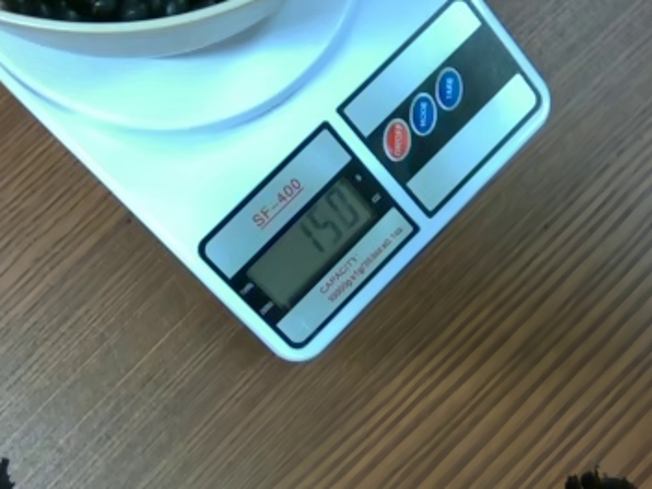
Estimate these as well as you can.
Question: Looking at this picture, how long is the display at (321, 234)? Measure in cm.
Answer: 5.2 centimetres or so.

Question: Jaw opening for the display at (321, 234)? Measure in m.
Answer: 0.020 metres or so.

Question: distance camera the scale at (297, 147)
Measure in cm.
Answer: The camera is 22.1 centimetres from the scale at (297, 147).

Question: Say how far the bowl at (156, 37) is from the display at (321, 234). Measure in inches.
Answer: My estimate is 4.0 inches.

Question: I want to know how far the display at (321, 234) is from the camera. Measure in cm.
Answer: 22.7 centimetres or so.

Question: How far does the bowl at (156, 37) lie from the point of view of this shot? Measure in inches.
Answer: Roughly 5.6 inches from the viewpoint.

